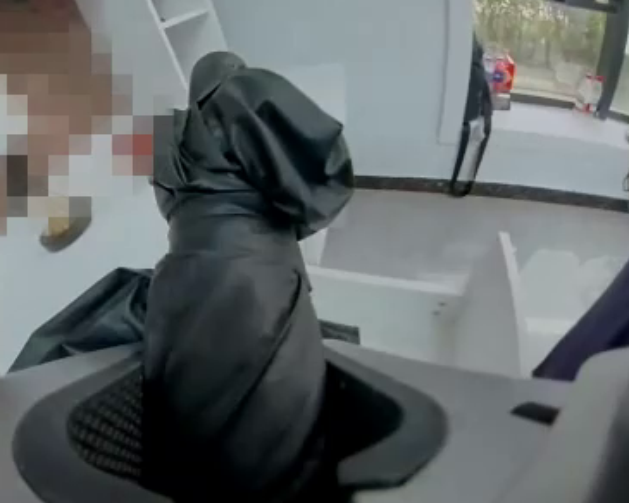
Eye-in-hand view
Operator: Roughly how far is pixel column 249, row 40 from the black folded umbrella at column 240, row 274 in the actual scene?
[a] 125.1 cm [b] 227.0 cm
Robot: a
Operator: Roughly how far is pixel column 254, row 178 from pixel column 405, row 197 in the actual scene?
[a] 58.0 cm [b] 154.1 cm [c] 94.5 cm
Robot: b
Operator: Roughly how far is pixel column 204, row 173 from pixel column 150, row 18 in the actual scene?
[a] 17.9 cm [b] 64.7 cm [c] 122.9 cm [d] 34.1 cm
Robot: b
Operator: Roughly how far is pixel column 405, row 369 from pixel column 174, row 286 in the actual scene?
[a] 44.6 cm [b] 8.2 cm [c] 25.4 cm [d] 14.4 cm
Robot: b
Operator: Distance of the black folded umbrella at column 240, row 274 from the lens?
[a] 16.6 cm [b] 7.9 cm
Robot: b
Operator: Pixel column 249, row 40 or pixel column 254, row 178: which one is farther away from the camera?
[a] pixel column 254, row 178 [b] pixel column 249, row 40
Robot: b
